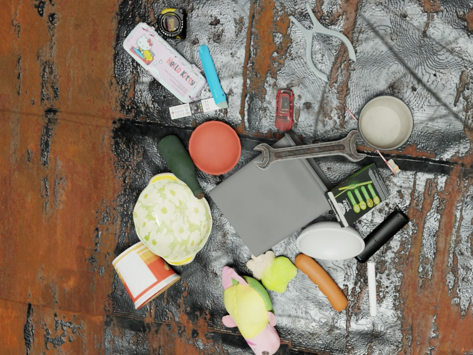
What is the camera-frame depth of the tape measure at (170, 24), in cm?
108.9
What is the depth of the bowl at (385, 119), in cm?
103.7
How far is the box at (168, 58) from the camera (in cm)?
110.1
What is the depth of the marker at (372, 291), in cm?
113.2
